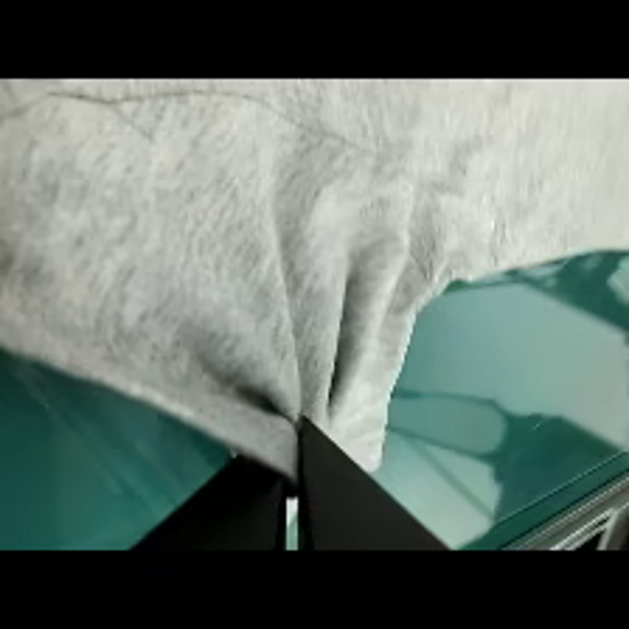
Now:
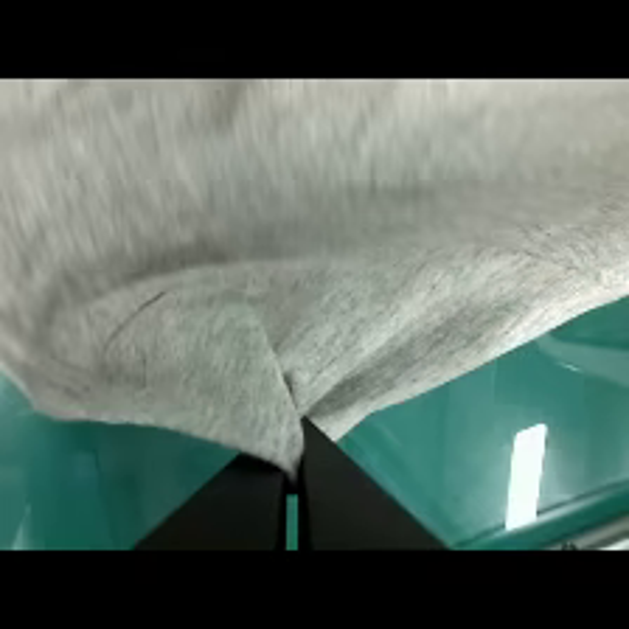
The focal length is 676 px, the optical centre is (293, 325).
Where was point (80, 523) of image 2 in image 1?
out of view
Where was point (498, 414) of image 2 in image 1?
hidden
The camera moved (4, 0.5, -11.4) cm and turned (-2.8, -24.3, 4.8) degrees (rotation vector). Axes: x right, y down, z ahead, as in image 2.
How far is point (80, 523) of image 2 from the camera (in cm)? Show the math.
In image 1: out of view, so can't triangulate
Estimated depth ≈ 31.4 cm
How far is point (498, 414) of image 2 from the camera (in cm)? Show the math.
In image 1: hidden, so can't triangulate
Estimated depth ≈ 37.7 cm
